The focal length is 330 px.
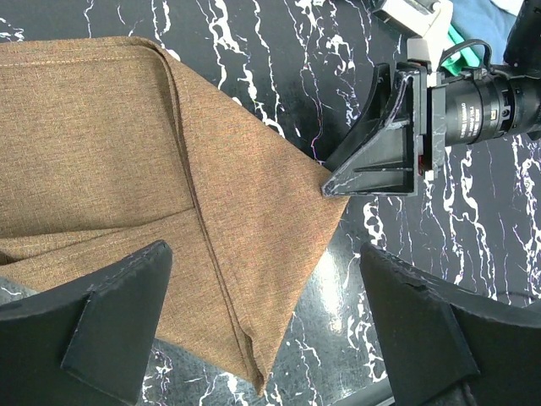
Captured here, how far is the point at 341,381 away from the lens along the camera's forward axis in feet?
1.165

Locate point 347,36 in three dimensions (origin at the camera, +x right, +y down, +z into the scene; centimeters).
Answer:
(8.5, -19.1, 36.9)

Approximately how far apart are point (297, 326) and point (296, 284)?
0.062 metres

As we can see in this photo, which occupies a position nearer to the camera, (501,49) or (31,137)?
(31,137)

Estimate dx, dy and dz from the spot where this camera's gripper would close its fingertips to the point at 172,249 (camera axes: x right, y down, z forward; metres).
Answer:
(-0.082, 0.017, 0.129)

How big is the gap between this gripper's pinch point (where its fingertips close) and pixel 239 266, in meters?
0.155

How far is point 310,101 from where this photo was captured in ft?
1.140

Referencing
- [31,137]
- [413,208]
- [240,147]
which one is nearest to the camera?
[31,137]

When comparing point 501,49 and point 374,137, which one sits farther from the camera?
point 501,49

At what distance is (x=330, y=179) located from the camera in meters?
0.294

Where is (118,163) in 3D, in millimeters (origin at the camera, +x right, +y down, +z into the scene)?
(-126, -35, 271)

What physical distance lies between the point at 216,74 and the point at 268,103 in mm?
56

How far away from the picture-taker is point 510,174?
0.480m

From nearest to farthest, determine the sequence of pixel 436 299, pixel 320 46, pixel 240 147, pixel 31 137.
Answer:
pixel 436 299
pixel 31 137
pixel 240 147
pixel 320 46

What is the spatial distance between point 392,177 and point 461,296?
21.1 centimetres

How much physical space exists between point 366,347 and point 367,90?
293 mm

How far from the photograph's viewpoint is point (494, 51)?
40.6cm

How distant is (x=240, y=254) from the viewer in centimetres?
30.0

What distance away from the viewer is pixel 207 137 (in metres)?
0.288

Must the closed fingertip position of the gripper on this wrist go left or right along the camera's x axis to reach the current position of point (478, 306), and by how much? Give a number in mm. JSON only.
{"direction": "right", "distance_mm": 51}

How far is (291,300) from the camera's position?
298 millimetres

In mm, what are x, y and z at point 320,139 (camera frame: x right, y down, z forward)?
(52, -71, 351)

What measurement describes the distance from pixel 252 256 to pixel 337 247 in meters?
0.104

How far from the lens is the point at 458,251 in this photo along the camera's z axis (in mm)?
433

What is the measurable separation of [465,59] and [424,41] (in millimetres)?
210

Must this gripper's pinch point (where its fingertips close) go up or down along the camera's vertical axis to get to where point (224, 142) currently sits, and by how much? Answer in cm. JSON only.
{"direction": "up", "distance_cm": 7.6}

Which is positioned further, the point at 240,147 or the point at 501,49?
the point at 501,49
